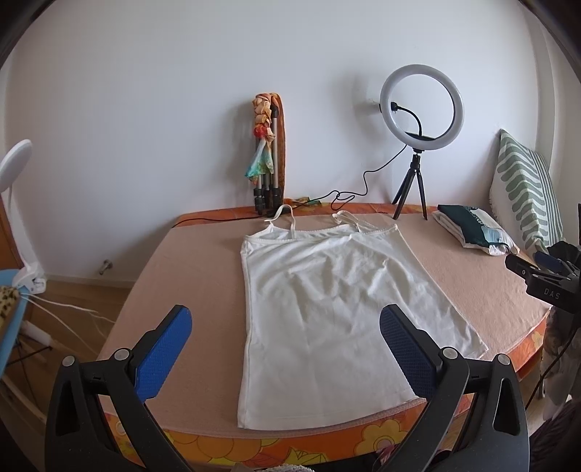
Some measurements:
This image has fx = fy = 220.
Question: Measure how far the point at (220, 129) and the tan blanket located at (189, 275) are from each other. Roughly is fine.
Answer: The point at (220, 129) and the tan blanket located at (189, 275) are 405 mm apart.

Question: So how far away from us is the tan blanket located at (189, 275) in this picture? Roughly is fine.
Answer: Seen from the camera, the tan blanket located at (189, 275) lies at a depth of 415 mm.

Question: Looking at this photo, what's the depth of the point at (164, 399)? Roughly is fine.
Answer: The z-distance from the camera to the point at (164, 399) is 200 mm.

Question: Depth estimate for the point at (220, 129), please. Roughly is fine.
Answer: From the lens, the point at (220, 129) is about 553 mm away.

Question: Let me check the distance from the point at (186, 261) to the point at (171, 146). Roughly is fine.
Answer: A straight line from the point at (186, 261) to the point at (171, 146) would be 362 mm long.

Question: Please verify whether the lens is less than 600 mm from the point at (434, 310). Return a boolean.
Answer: True

